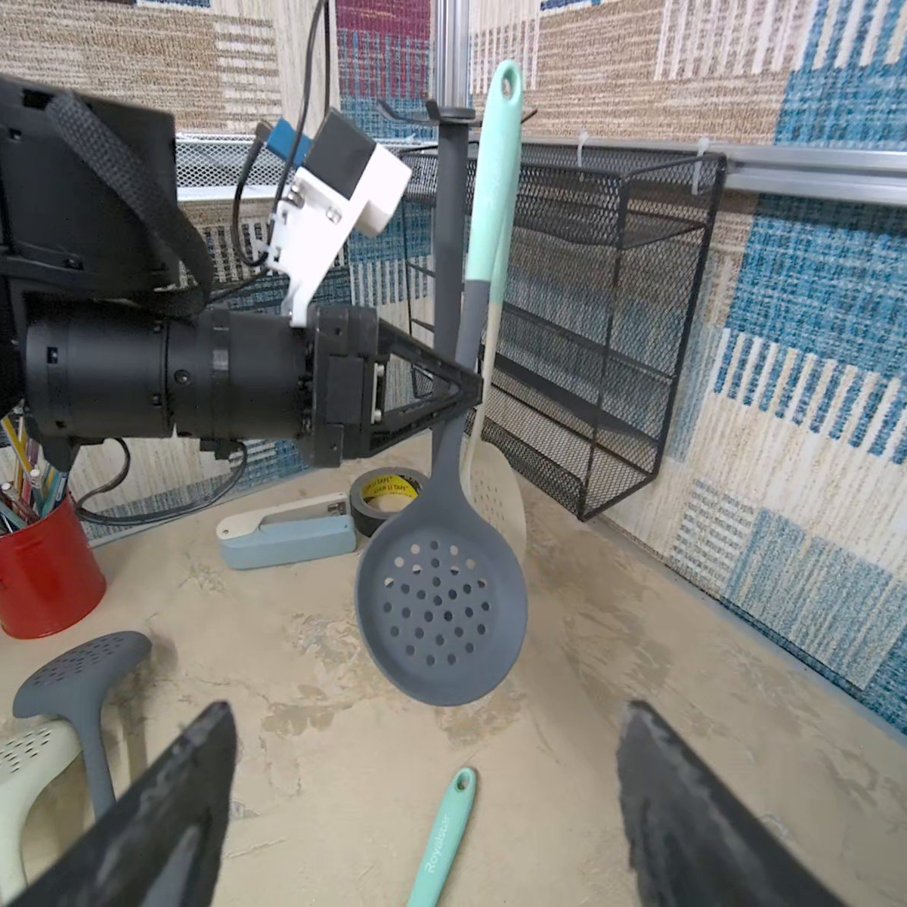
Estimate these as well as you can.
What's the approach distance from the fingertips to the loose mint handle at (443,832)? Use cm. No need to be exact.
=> Approx. 14 centimeters.
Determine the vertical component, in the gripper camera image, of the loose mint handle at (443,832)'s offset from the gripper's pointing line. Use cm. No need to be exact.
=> 29 centimeters down.
